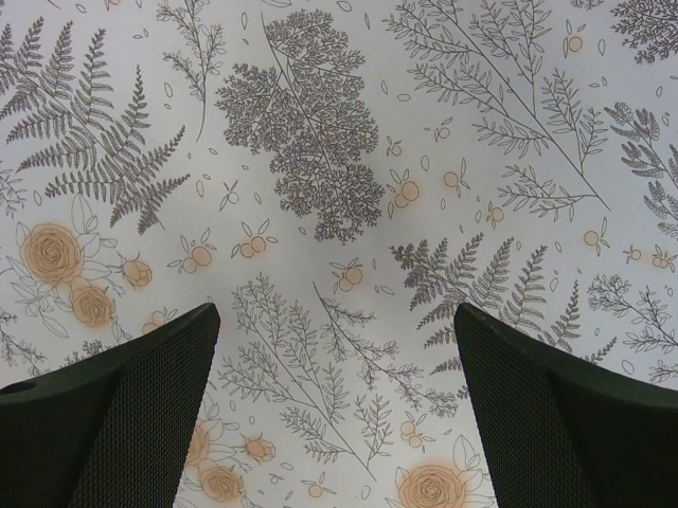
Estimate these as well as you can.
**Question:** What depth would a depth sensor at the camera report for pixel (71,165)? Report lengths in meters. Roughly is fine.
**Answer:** 0.25 metres

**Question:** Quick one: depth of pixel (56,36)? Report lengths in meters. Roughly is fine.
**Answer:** 0.24 metres

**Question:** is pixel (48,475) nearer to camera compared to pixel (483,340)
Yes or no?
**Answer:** Yes

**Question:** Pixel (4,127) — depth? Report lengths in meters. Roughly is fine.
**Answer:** 0.25 metres

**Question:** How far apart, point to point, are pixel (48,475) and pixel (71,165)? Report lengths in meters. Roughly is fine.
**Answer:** 0.24 metres

